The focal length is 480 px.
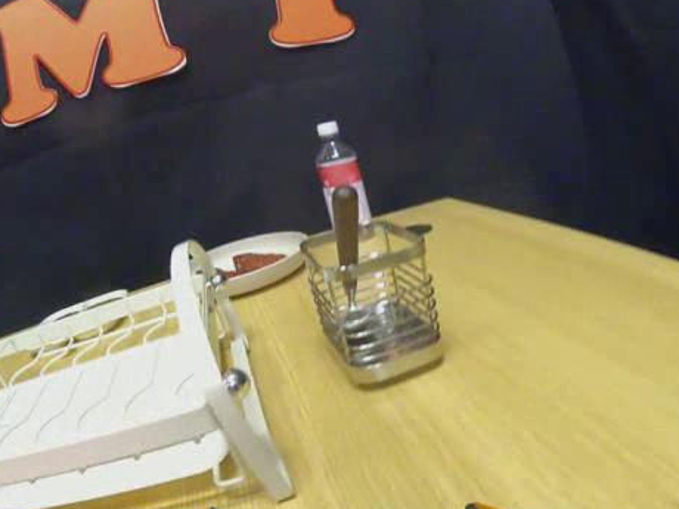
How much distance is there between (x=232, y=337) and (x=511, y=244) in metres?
0.330

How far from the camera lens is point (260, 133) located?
2.548 ft

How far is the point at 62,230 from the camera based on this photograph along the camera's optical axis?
73.5 cm

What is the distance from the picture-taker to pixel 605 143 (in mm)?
846

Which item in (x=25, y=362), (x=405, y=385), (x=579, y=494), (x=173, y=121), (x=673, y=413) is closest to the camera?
(x=579, y=494)

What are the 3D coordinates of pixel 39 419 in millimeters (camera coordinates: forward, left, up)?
(338, 263, -155)

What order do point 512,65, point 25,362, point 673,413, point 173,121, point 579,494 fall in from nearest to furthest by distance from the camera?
1. point 579,494
2. point 673,413
3. point 25,362
4. point 173,121
5. point 512,65

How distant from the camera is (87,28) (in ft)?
2.172

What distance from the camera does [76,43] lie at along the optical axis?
0.664 meters

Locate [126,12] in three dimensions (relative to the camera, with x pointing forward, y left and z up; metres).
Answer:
(0.671, 0.353, 0.492)

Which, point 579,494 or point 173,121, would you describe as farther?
point 173,121

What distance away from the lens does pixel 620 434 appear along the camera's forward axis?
19.4 cm

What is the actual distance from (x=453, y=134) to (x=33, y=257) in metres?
0.786

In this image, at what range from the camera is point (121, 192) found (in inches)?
29.37

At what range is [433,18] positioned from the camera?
781mm

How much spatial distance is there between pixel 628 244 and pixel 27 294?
117.0 cm

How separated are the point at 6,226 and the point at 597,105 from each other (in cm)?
112.8

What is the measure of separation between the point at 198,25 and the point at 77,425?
717mm

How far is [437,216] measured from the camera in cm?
76.0

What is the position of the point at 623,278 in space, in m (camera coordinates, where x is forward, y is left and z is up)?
(0.368, -0.246, -0.015)

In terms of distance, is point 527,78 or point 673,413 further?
point 527,78

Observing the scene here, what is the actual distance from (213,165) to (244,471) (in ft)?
2.104
